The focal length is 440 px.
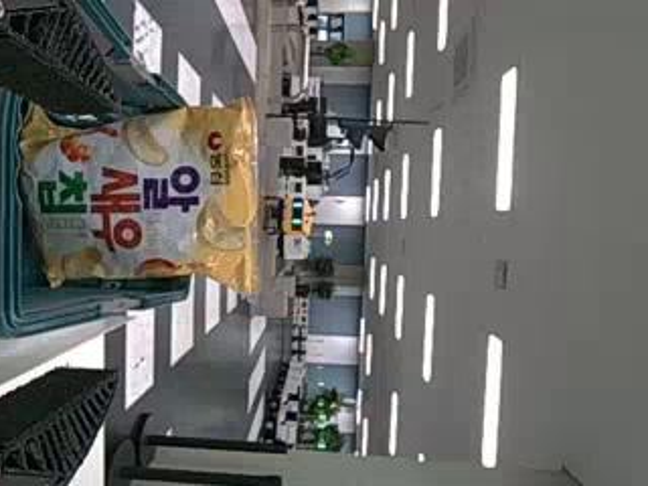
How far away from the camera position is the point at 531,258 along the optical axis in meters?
3.60

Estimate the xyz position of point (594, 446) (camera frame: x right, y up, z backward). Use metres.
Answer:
(1.577, -1.198, -2.722)

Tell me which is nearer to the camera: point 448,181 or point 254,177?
point 254,177

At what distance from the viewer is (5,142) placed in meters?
0.18

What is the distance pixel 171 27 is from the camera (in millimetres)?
2808

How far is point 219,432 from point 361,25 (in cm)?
1192.3

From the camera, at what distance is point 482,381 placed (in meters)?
4.47

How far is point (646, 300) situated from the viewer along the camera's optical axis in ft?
7.77

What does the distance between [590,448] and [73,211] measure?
3241mm

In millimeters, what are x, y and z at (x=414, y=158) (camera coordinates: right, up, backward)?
(1603, 1527, -8127)

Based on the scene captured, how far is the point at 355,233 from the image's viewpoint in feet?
44.06

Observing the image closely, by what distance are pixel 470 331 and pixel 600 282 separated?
7.420 ft

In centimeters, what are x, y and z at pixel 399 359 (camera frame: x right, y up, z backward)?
(139.0, -217.7, -837.0)

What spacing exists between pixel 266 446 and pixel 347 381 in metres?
11.20

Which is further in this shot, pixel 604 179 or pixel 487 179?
pixel 487 179

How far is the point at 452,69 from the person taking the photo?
5912 millimetres

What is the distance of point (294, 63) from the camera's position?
31.797 feet

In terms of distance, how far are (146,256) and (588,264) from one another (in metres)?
3.04

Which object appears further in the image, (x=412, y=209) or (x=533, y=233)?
(x=412, y=209)

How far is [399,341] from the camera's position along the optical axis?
845.7 centimetres

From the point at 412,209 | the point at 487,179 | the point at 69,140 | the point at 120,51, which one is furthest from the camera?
the point at 412,209

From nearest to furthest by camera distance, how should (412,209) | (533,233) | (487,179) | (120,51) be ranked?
1. (120,51)
2. (533,233)
3. (487,179)
4. (412,209)

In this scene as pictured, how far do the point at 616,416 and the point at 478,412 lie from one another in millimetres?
2101
